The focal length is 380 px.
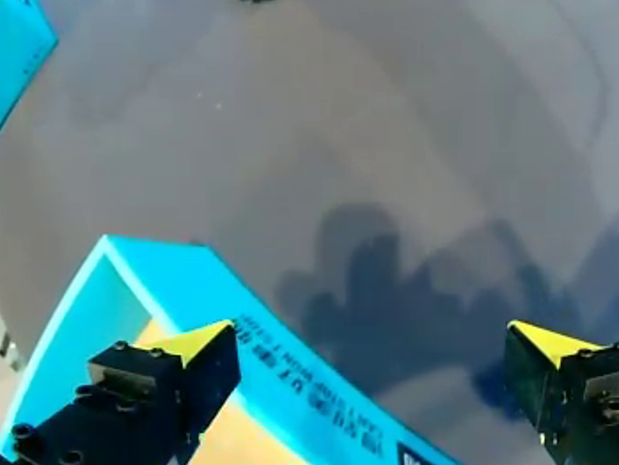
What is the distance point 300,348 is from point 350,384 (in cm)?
5.5

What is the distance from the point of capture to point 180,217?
0.350 metres

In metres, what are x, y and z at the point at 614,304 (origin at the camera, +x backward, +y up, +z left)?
(-0.269, -0.081, -0.286)

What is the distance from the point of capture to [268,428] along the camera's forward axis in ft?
0.593

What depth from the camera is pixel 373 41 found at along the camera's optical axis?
329mm

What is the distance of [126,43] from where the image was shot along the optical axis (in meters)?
0.385

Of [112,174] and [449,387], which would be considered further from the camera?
[112,174]

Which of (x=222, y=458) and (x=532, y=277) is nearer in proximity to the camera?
(x=532, y=277)

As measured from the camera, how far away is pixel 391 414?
30.2 centimetres

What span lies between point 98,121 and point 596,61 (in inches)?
22.49

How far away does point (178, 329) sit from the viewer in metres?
0.192

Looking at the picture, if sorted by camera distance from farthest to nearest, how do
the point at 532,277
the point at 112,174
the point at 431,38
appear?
the point at 112,174 → the point at 431,38 → the point at 532,277

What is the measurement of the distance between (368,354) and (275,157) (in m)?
0.192

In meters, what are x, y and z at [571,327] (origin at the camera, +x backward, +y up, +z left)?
(-0.277, -0.097, -0.235)

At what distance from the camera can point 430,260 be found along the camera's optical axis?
30.6 centimetres

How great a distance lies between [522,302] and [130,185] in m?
0.398

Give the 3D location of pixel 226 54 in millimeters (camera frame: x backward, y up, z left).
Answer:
(-356, 182, 93)

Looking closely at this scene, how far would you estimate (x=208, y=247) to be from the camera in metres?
0.341

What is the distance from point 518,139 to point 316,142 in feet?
0.616

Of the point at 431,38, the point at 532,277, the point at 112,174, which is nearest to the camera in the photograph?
the point at 532,277

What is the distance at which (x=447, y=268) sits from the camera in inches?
11.91

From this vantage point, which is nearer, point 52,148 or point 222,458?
point 222,458

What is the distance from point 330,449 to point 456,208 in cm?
21.9
